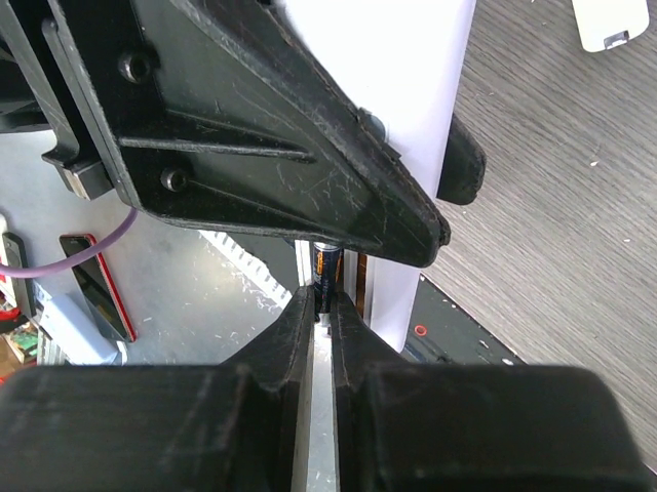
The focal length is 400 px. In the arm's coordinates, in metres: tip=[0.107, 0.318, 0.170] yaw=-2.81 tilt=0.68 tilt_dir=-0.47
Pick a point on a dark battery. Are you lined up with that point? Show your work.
Dark battery: at (326, 256)
Going straight down, the gripper lands at: (437, 195)
Gap right in the picture ≈ 0.008 m (measured in the arm's xy plane; from this camera angle, the point appears left of the landing spot)
Gap up in the picture ≈ 0.021 m (measured in the arm's xy plane; from this camera angle, the point appears below the landing spot)
Picture right, in the arm's axes = (cos(yaw), sin(yaw)) = (cos(-2.81), sin(-2.81)) = (-0.946, -0.326)
Picture up, in the arm's axes = (-sin(yaw), cos(yaw)) = (0.326, -0.946)
Move = gap right × picture right + gap up × picture up = 0.008 × (-0.946, -0.326) + 0.021 × (0.326, -0.946) = (-0.001, -0.022) m
Target = tip + move = (0.107, 0.318) + (-0.001, -0.022) = (0.106, 0.296) m
Length of the move = √((-0.001)² + (-0.022)²) = 0.022 m
Lined up (within 0.02 m)? 0.022 ≥ 0.02, so no
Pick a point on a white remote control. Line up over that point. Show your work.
White remote control: at (608, 23)
Going straight down, the gripper lands at: (437, 195)
Gap right in the picture ≈ 0.074 m
Gap up in the picture ≈ 0.099 m
Picture right, in the arm's axes = (cos(yaw), sin(yaw)) = (cos(-2.81), sin(-2.81)) = (-0.946, -0.326)
Picture up, in the arm's axes = (-sin(yaw), cos(yaw)) = (0.326, -0.946)
Move = gap right × picture right + gap up × picture up = 0.074 × (-0.946, -0.326) + 0.099 × (0.326, -0.946) = (-0.038, -0.118) m
Target = tip + move = (0.107, 0.318) + (-0.038, -0.118) = (0.069, 0.200) m
Length of the move = √((-0.038)² + (-0.118)²) = 0.124 m
Lined up before moving (within 0.02 m)? 0.124 ≥ 0.02, so no
